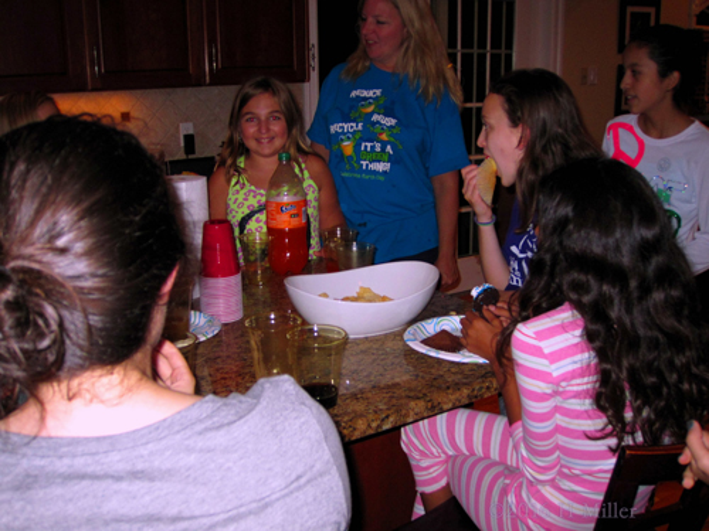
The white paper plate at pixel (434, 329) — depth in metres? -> 1.98 m.
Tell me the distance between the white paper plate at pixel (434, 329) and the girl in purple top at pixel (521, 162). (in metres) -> 0.52 m.
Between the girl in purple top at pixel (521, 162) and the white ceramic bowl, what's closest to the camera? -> The white ceramic bowl.
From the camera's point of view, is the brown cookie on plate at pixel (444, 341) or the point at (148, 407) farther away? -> The brown cookie on plate at pixel (444, 341).
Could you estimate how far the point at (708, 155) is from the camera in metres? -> 2.80 m.
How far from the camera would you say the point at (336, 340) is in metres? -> 1.68 m.
